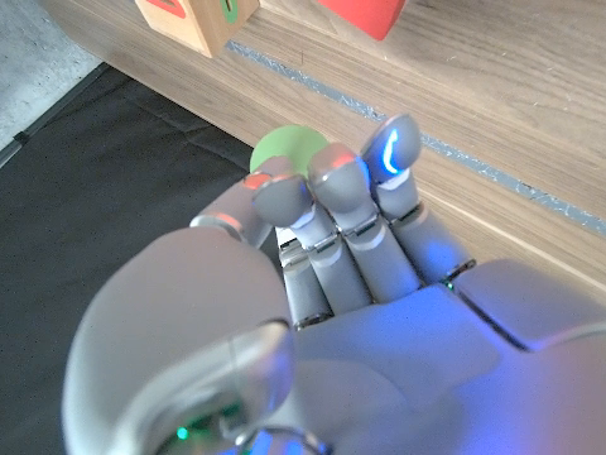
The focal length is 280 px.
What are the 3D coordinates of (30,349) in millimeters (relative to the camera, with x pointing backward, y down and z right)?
(-572, 216, -518)

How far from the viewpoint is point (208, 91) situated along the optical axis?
0.572m

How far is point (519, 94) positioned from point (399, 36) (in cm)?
12.0

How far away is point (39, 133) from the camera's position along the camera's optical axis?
0.730m

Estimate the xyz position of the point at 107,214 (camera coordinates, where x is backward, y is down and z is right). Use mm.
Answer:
(-649, -25, -424)

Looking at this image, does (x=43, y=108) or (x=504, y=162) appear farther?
(x=43, y=108)

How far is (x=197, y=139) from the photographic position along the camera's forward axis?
691 millimetres

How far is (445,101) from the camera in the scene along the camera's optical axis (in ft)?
0.953

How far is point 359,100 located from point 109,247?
58.0 centimetres

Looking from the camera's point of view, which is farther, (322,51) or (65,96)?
(65,96)

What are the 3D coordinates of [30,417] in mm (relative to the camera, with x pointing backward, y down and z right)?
(-534, 315, -486)

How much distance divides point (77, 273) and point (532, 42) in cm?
78.7

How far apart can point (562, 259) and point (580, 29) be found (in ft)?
0.968

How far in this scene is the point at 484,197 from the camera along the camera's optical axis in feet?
1.190

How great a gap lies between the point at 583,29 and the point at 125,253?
2.412 feet

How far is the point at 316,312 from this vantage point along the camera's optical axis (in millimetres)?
109

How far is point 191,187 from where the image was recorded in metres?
0.655

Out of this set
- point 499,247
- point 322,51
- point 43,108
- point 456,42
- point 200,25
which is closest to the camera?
point 456,42

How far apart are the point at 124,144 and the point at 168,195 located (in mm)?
173

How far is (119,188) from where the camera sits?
66.6 centimetres

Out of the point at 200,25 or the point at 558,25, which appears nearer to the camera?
the point at 558,25

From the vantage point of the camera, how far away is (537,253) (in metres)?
0.383

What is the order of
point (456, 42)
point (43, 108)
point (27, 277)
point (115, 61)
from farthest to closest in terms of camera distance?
1. point (43, 108)
2. point (115, 61)
3. point (27, 277)
4. point (456, 42)
